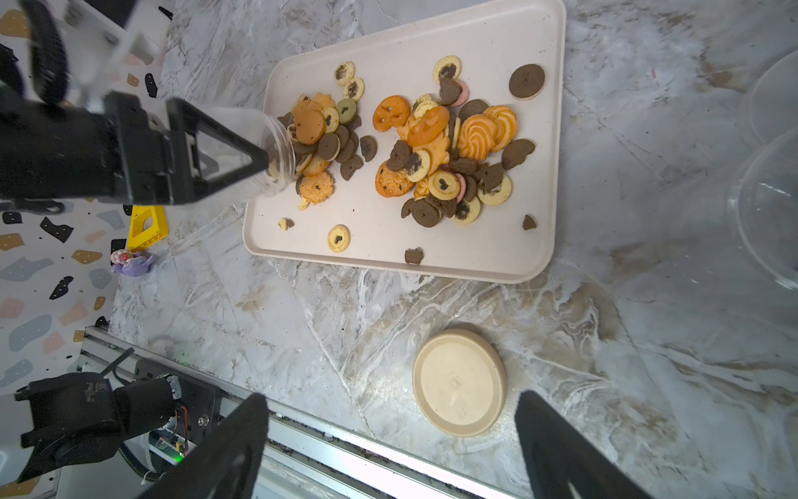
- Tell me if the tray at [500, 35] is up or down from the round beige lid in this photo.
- Up.
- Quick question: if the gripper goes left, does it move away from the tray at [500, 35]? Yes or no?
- Yes.
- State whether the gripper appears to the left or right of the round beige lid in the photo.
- Left.
